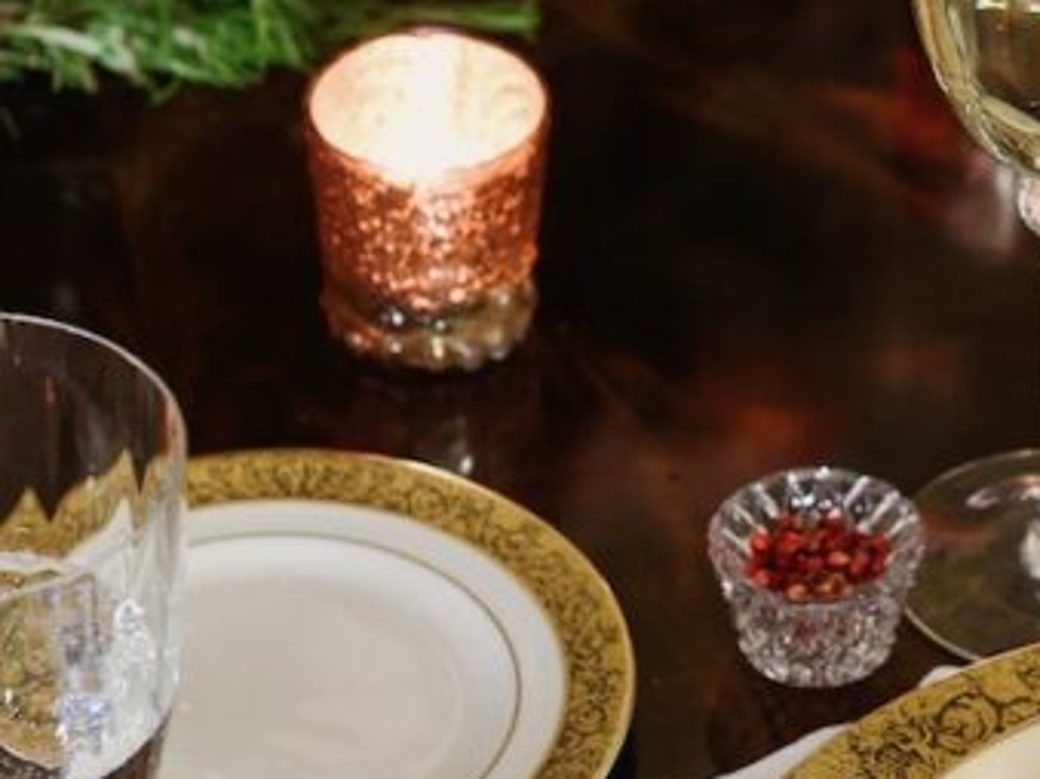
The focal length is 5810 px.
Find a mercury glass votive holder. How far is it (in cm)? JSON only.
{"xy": [427, 197], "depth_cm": 126.7}
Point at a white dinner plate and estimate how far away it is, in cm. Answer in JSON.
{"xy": [366, 703], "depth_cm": 120.4}
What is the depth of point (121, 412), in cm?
111.2
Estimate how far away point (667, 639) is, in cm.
123.2
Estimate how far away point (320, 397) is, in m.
1.295
